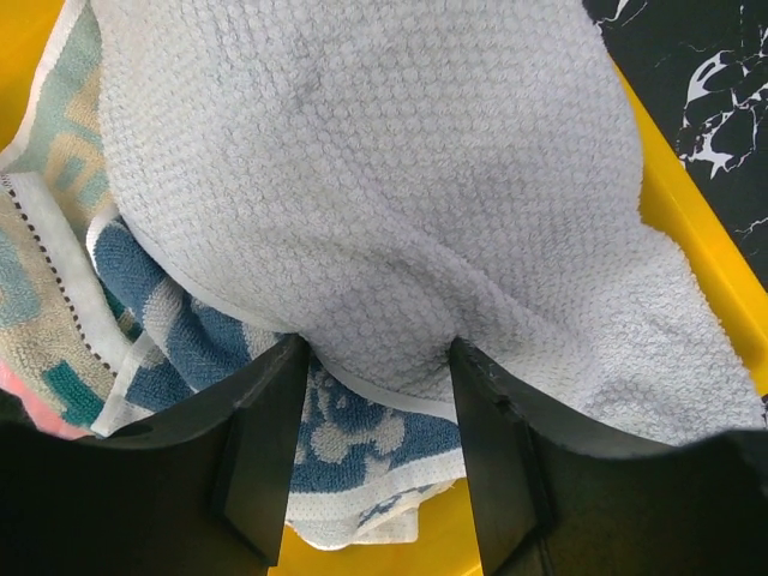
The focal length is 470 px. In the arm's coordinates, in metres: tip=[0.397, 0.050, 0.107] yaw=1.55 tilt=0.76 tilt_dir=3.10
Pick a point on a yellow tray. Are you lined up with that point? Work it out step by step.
Yellow tray: pixel (684, 204)
Where the gripper would land if lowered straight down: (379, 352)
Gap right in the picture ≈ 0.116 m
Gap up in the picture ≈ 0.050 m
Picture right, in the arm's axes = (cos(yaw), sin(yaw)) = (cos(1.55), sin(1.55)) = (0.021, 1.000)
Picture up, in the arm's axes = (-sin(yaw), cos(yaw)) = (-1.000, 0.021)
Move = gap right × picture right + gap up × picture up = 0.116 × (0.021, 1.000) + 0.050 × (-1.000, 0.021) = (-0.048, 0.117) m
New position = tip + move = (0.397, 0.050) + (-0.048, 0.117) = (0.349, 0.167) m
Distance to move = √((-0.048)² + 0.117²) = 0.126 m
Lined up (within 0.02 m)? 0.126 ≥ 0.02, so no
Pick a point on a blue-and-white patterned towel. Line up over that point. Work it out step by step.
Blue-and-white patterned towel: pixel (348, 432)
Where the gripper would land if lowered straight down: (379, 352)
Gap right in the picture ≈ -0.010 m
Gap up in the picture ≈ -0.030 m
Picture right, in the arm's axes = (cos(yaw), sin(yaw)) = (cos(1.55), sin(1.55)) = (0.021, 1.000)
Picture up, in the arm's axes = (-sin(yaw), cos(yaw)) = (-1.000, 0.021)
Move = gap right × picture right + gap up × picture up = -0.010 × (0.021, 1.000) + (-0.030) × (-1.000, 0.021) = (0.030, -0.011) m
New position = tip + move = (0.397, 0.050) + (0.030, -0.011) = (0.427, 0.039) m
Distance to move = √(0.030² + (-0.011)²) = 0.032 m
Already lined up (within 0.02 m)? 0.032 ≥ 0.02, so no
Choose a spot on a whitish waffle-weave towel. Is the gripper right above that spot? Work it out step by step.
Whitish waffle-weave towel: pixel (360, 168)
Where the gripper would land if lowered straight down: (379, 352)
Gap right in the picture ≈ -0.006 m
Gap up in the picture ≈ 0.057 m
Picture right, in the arm's axes = (cos(yaw), sin(yaw)) = (cos(1.55), sin(1.55)) = (0.021, 1.000)
Picture up, in the arm's axes = (-sin(yaw), cos(yaw)) = (-1.000, 0.021)
Move = gap right × picture right + gap up × picture up = -0.006 × (0.021, 1.000) + 0.057 × (-1.000, 0.021) = (-0.057, -0.005) m
New position = tip + move = (0.397, 0.050) + (-0.057, -0.005) = (0.340, 0.045) m
Distance to move = √((-0.057)² + (-0.005)²) = 0.057 m
Lined up (within 0.02 m)? 0.057 ≥ 0.02, so no
